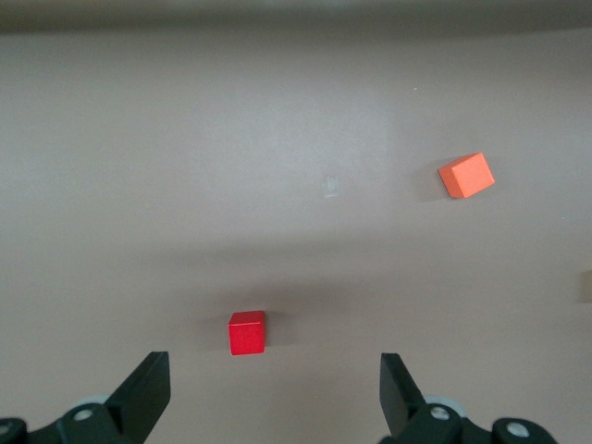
Prompt: Rejecting the object shown higher in the frame, which of the red block located at column 247, row 324 or the orange cube located at column 465, row 176 would be chosen?
Response: the red block

Prompt: Which object has less sideways clearance from the picture's right border, the orange cube located at column 465, row 176 or the red block located at column 247, row 324?
Response: the orange cube

Prompt: In the camera image, is it false that the red block located at column 247, row 324 isn't on the orange cube located at column 465, row 176's left?
Response: yes

Prompt: Treated as a south-up map, would the red block located at column 247, row 324 lie to the south of the orange cube located at column 465, row 176?
Response: no

